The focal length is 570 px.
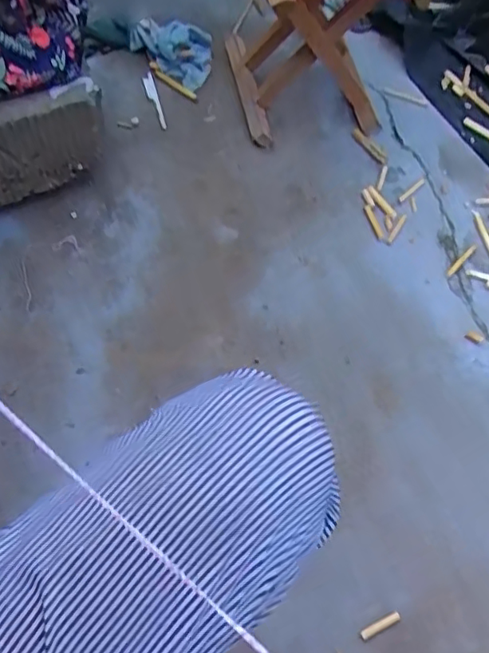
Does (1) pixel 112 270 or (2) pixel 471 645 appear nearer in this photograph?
(2) pixel 471 645

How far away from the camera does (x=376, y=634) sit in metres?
0.66

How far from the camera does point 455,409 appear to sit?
2.732ft

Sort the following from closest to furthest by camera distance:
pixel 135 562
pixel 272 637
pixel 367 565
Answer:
pixel 135 562, pixel 272 637, pixel 367 565

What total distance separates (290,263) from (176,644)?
66.5cm

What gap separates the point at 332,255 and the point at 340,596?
0.53 metres

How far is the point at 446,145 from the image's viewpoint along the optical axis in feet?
3.77

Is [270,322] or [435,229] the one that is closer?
[270,322]

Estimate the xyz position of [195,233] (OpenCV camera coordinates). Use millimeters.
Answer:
(-81, -147, 942)

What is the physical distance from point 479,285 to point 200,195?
18.98 inches

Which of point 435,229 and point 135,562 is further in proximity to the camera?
point 435,229

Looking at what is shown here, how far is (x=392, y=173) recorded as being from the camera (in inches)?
42.50

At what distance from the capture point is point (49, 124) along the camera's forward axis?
0.85 meters

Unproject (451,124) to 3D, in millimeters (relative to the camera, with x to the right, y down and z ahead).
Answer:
(395, -380, 1191)

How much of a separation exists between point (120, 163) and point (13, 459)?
1.786ft

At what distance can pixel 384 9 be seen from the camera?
48.96 inches

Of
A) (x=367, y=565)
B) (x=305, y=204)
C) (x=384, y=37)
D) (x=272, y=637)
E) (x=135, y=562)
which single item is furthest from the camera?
(x=384, y=37)

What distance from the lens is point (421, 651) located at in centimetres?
64.9

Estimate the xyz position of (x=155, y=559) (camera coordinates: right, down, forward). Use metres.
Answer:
(-0.062, 0.161, 0.370)

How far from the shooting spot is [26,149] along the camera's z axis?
0.86 metres

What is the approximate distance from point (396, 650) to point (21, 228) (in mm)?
819

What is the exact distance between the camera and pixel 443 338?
89.7 cm

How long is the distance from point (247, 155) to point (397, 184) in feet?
0.88
